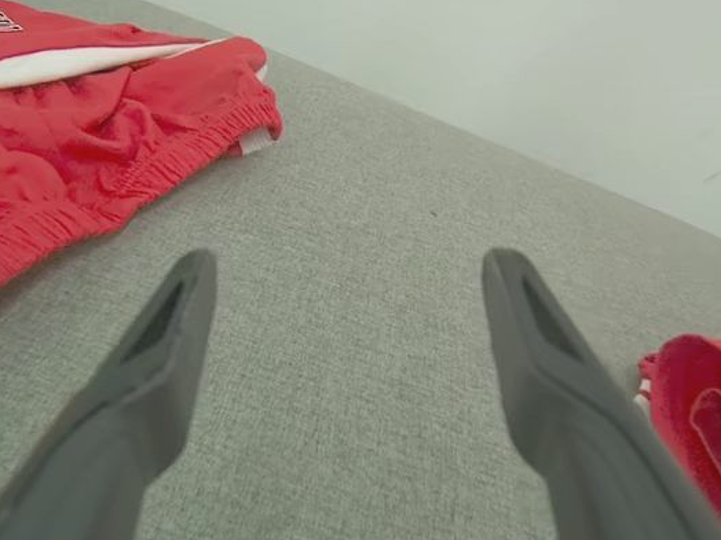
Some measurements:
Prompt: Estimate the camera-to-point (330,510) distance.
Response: 18.8 cm

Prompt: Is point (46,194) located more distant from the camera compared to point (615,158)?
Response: No

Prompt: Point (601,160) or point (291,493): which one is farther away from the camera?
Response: Point (601,160)

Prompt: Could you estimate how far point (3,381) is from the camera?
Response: 17.9 cm

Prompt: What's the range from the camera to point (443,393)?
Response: 23.2 cm

